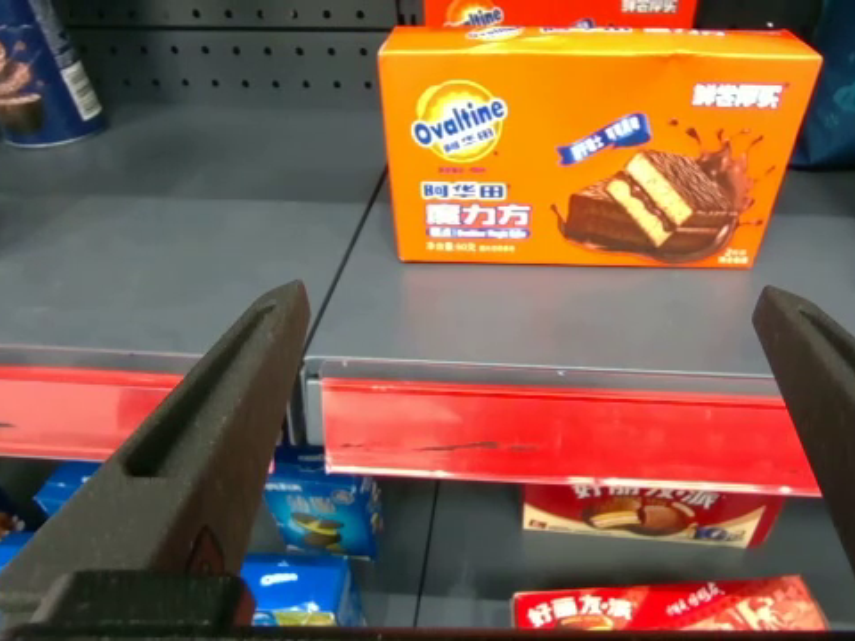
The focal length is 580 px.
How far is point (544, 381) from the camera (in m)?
0.24
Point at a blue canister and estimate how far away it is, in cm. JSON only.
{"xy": [8, 34], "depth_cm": 34.5}
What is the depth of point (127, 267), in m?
0.29
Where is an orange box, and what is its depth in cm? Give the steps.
Position in the image: (590, 143)
Edges: (387, 143), (791, 150)
Apparent size = sqrt((791 - 387)^2 + (150 - 143)^2) = 404 px
True size: about 18.3 cm
Distance from the camera = focal length * true size / apparent size = 580 * 18.3 / 404 = 26.3 cm
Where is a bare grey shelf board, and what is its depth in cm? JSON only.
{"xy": [494, 559], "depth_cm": 62.8}
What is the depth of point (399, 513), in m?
0.66
